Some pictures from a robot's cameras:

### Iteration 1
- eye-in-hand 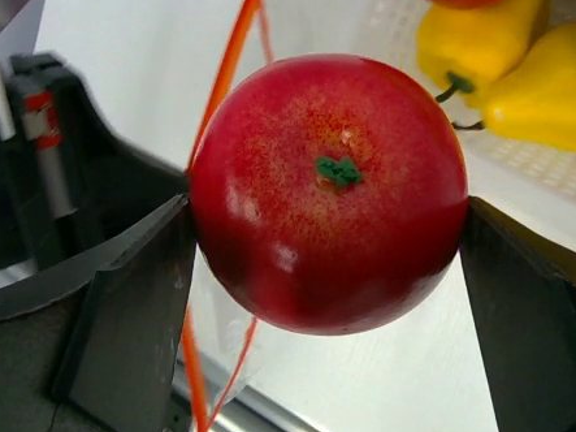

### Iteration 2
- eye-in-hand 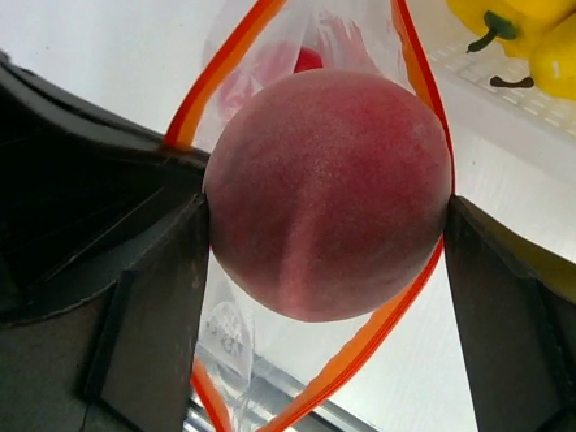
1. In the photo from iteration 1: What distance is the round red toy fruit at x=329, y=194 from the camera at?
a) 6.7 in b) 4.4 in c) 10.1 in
b)
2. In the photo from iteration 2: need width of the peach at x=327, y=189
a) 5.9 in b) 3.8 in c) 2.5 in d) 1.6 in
c)
